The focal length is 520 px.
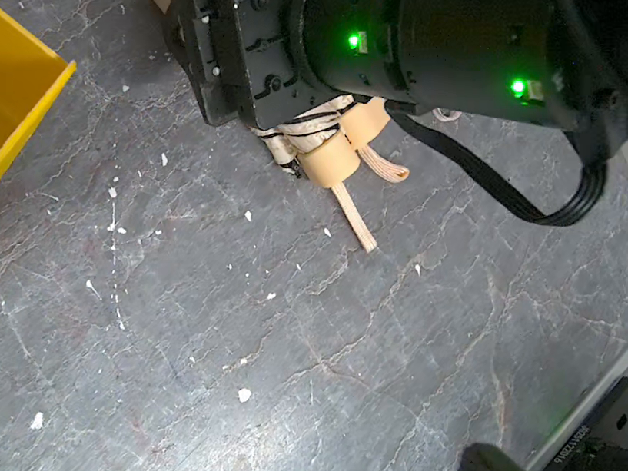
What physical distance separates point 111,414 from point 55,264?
7.7 cm

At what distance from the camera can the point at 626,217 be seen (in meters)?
0.559

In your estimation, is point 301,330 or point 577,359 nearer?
point 301,330

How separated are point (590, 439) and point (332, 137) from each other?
1.008 feet

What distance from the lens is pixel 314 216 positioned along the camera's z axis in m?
0.348

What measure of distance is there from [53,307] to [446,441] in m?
0.274

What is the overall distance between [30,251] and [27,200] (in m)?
0.025

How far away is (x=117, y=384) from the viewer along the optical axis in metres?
0.259

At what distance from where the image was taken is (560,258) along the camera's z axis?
1.610ft

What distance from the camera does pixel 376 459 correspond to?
34.9cm

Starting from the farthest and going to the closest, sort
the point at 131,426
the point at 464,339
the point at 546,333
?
the point at 546,333, the point at 464,339, the point at 131,426

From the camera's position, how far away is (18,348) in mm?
232

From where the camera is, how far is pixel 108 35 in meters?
0.279

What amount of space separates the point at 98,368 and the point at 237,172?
0.135 m

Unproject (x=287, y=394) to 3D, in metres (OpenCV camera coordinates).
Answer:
(-0.019, 0.088, 0.318)

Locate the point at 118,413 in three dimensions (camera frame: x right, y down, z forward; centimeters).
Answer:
(-10.1, 8.6, 25.8)

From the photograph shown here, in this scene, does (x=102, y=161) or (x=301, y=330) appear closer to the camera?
(x=102, y=161)

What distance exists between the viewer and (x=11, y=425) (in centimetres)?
22.7

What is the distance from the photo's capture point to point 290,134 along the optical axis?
308 millimetres

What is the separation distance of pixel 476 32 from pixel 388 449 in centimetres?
27.1

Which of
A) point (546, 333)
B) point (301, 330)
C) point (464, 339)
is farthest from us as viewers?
point (546, 333)

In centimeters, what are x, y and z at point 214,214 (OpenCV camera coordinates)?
(-6.1, -1.2, 30.5)

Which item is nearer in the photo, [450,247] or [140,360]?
[140,360]
